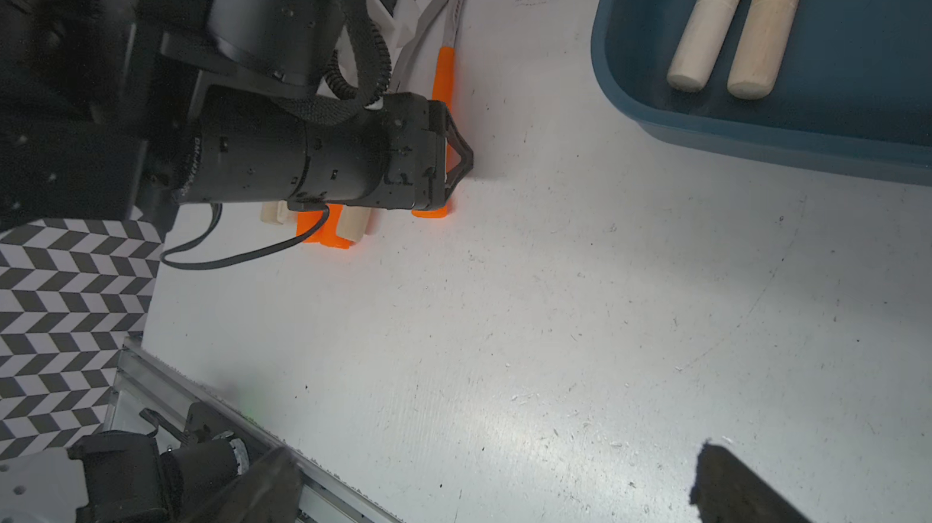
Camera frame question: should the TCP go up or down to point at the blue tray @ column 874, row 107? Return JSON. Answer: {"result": "up"}
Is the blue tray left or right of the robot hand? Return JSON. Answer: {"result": "right"}
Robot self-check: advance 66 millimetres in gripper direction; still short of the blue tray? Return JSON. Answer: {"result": true}
